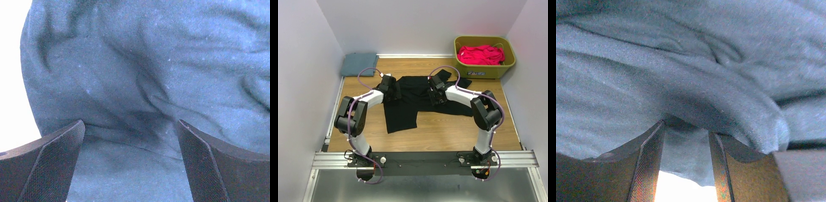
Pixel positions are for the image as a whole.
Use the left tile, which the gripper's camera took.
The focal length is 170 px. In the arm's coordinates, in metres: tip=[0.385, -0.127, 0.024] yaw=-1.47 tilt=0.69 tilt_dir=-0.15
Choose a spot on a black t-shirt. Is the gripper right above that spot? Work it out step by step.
Black t-shirt: at (168, 63)
Going straight down, the gripper lands at: (128, 118)
Offset right in the image: about 0.033 m
Offset up in the image: about 0.051 m
Image right, in the arm's axes = (cos(yaw), sin(yaw)) = (cos(-1.47), sin(-1.47)) = (0.101, -0.995)
Image up, in the arm's axes = (-sin(yaw), cos(yaw)) = (0.995, 0.101)
Move = offset right * image right + offset up * image up = 0.033 * (0.101, -0.995) + 0.051 * (0.995, 0.101) = (0.054, -0.028) m
New position = tip + move = (0.385, -0.127) + (0.054, -0.028) = (0.439, -0.155) m
Distance to move = sqrt(0.054^2 + (-0.028)^2) = 0.061 m
Lined up (within 0.02 m)? 0.061 >= 0.02, so no
